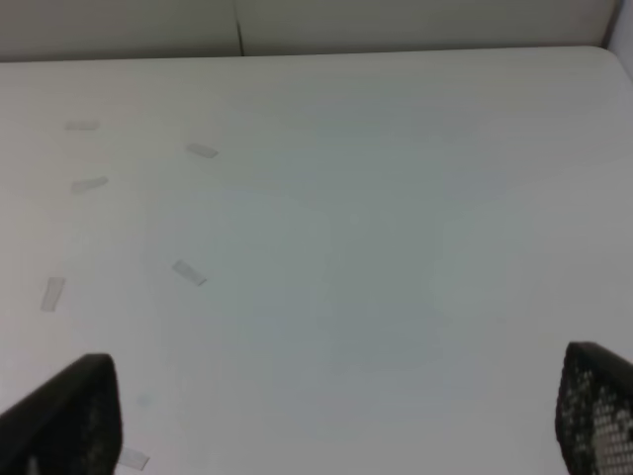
<question>Need depth of the spot at pixel (496, 330) from the camera. Report lengths in cm. Answer in JSON.</question>
<answer>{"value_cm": 42.0}</answer>
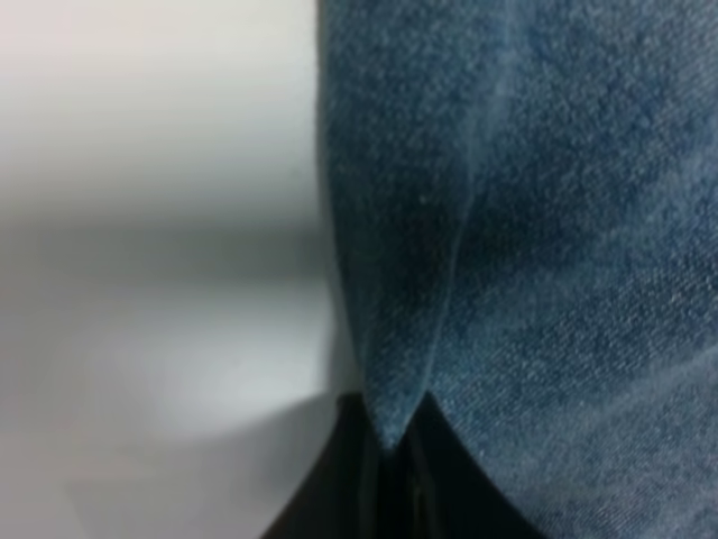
<question>Need depth of the spot at pixel (574, 94) from the camera. Report lengths in cm. Answer in JSON.</question>
<answer>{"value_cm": 10.5}</answer>
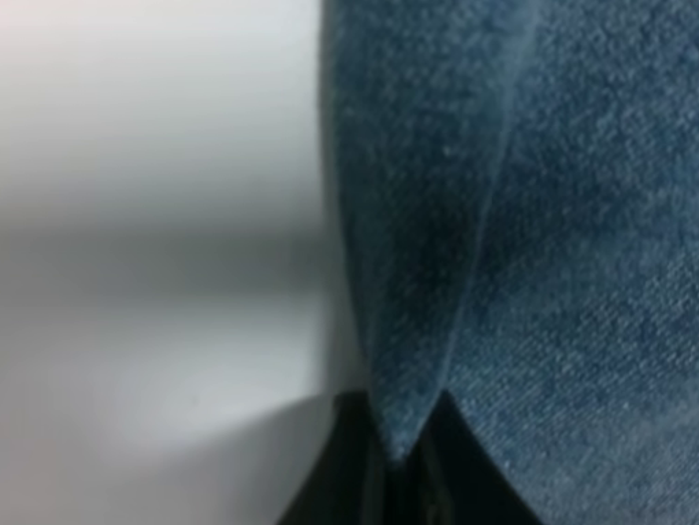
<question>Need depth of the spot at pixel (531, 239) from the camera. Report lengths in cm. Answer in JSON.</question>
<answer>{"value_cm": 11.6}</answer>
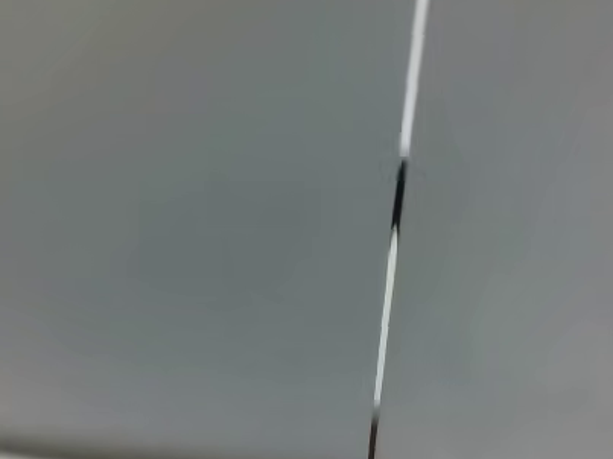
<question>Need depth of the spot at pixel (139, 306) from the camera. Report lengths in cm. Answer in JSON.</question>
<answer>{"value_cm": 45.5}</answer>
